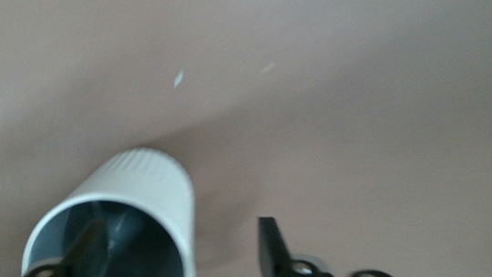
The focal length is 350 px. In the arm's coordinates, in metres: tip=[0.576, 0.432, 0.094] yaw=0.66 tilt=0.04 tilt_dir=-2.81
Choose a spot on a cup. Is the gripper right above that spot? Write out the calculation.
Cup: pixel (151, 189)
Where the gripper would land: (183, 229)
Gap right in the picture ~ -0.020 m
Gap up in the picture ~ 0.010 m
Picture right, in the arm's axes = (cos(yaw), sin(yaw)) = (cos(0.66), sin(0.66)) = (0.790, 0.613)
Picture up, in the arm's axes = (-sin(yaw), cos(yaw)) = (-0.613, 0.790)
Move = gap right * picture right + gap up * picture up = -0.020 * (0.790, 0.613) + 0.010 * (-0.613, 0.790) = (-0.022, -0.004) m
Target = tip + move = (0.576, 0.432) + (-0.022, -0.004) = (0.554, 0.428) m
Length of the move = sqrt((-0.022)**2 + (-0.004)**2) = 0.022 m
Lined up (within 0.02 m)? 0.022 >= 0.02, so no
